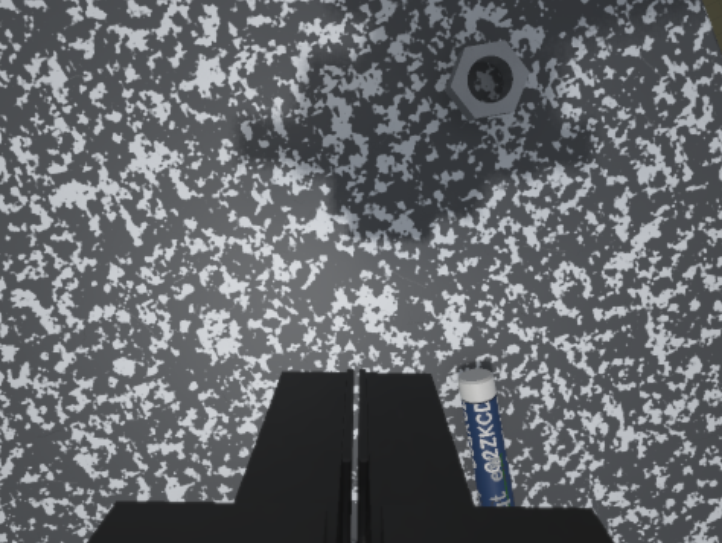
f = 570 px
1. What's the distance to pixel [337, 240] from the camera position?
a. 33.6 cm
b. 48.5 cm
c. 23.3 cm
c
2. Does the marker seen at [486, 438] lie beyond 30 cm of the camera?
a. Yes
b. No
b
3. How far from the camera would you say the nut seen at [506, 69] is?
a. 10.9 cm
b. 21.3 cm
b
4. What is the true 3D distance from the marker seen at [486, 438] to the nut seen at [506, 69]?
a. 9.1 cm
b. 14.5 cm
b
